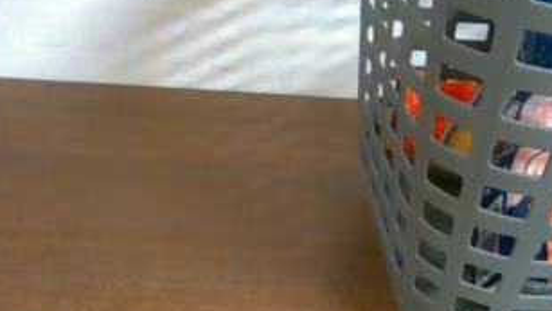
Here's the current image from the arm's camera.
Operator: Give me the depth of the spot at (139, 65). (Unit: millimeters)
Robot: 621
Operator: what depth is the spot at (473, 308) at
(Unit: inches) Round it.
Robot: 11
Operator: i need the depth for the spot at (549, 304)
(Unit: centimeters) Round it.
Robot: 27
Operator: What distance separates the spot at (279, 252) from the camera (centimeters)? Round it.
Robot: 40
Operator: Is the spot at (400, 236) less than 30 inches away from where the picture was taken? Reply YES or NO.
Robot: YES
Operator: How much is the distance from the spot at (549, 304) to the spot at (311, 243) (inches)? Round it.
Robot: 7
